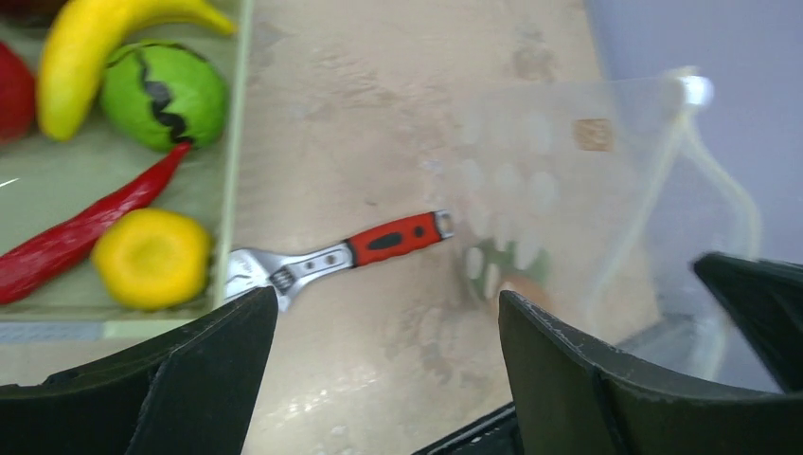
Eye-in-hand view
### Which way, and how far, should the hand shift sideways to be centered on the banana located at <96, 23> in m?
Left 0.200 m

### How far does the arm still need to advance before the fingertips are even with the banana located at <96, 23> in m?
0.201 m

